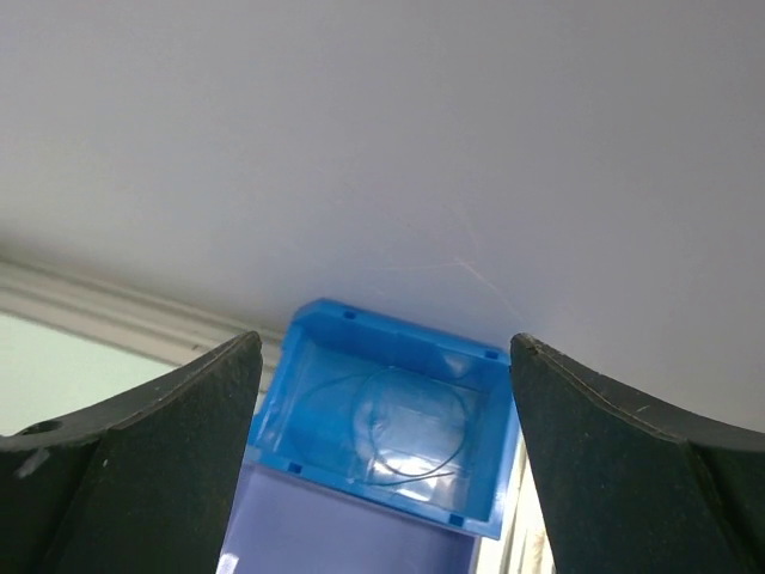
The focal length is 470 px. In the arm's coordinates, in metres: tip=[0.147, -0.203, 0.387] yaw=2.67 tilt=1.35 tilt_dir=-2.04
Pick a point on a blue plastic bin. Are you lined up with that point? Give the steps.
Blue plastic bin: pixel (389, 411)
Going straight down, the gripper lands at: (393, 466)
Error right in the picture ≈ -0.004 m
Error up in the picture ≈ 0.055 m
Picture right, in the arm's axes = (cos(yaw), sin(yaw)) = (cos(2.67), sin(2.67)) = (-0.891, 0.454)
Picture up, in the arm's axes = (-sin(yaw), cos(yaw)) = (-0.454, -0.891)
Move = error right · picture right + error up · picture up = -0.004 · (-0.891, 0.454) + 0.055 · (-0.454, -0.891) = (-0.021, -0.051) m
Goal = tip + move = (0.147, -0.203) + (-0.021, -0.051) = (0.126, -0.254) m
Length of the move = √((-0.021)² + (-0.051)²) = 0.055 m
Lined up (within 0.02 m)? 0.055 ≥ 0.02, so no
